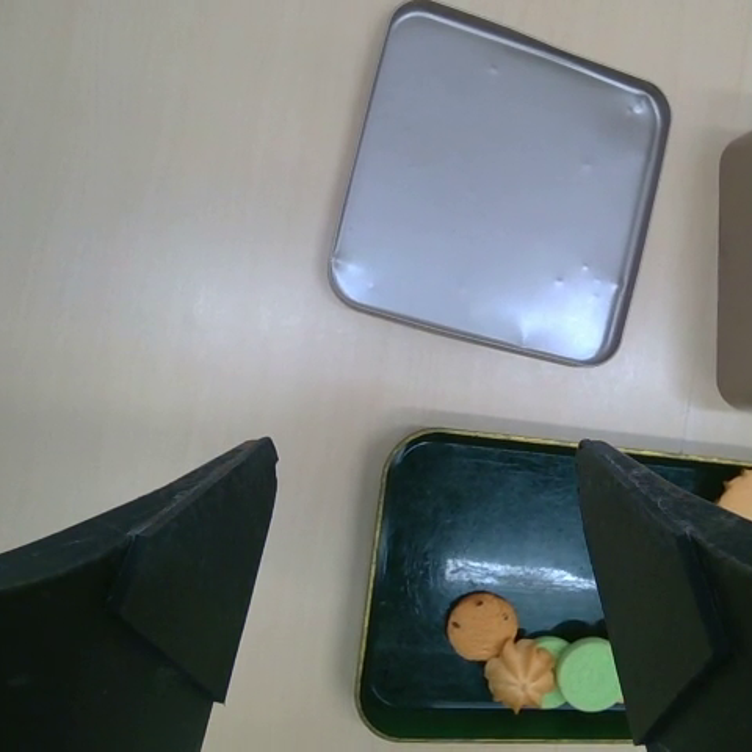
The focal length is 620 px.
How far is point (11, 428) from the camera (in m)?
0.321
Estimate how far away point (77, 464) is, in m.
0.329
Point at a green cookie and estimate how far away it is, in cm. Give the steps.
Pixel: (586, 666)
Edges: (578, 642), (595, 712)
Size in pixels = √((595 − 578)² + (712 − 642)²) = 72 px
True size ≈ 4.4 cm
Distance from the camera = focal length × true size / size in pixels = 620 × 4.4 / 72 = 37.9 cm
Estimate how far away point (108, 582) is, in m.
0.077
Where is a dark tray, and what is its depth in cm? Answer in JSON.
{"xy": [478, 509], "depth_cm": 37.4}
